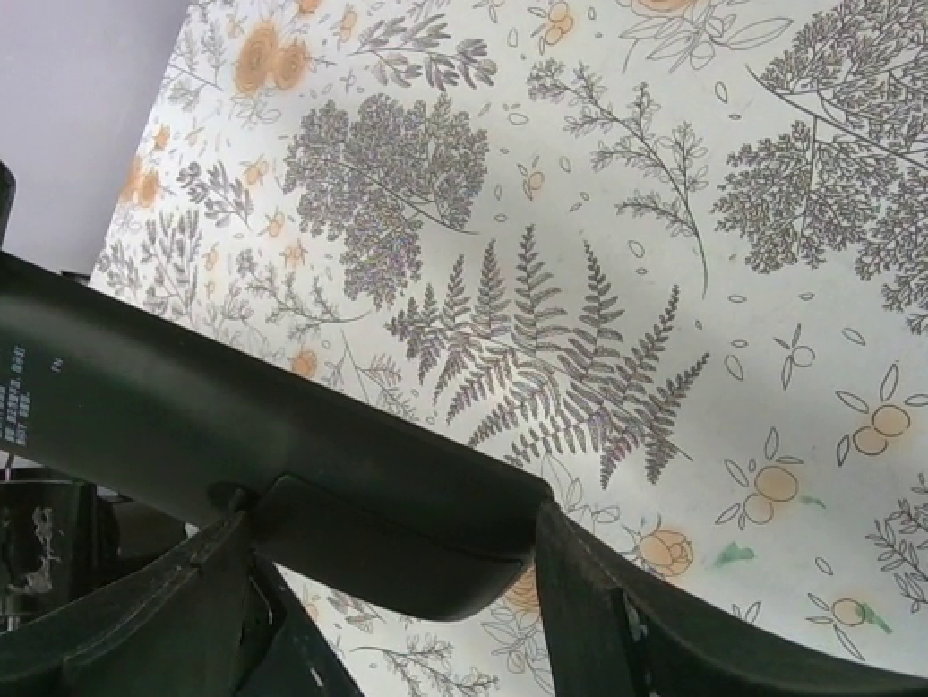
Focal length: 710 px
Operator: How far laterally do the gripper fingers have to travel to be aligned with the floral table cover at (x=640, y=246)?
1: left 0.091 meters 2: right 0.091 meters
Robot: 2
Operator: Would the floral table cover remain out ahead of the end effector after it moves 0.059 meters forward?
1: No 2: Yes
Robot: 2
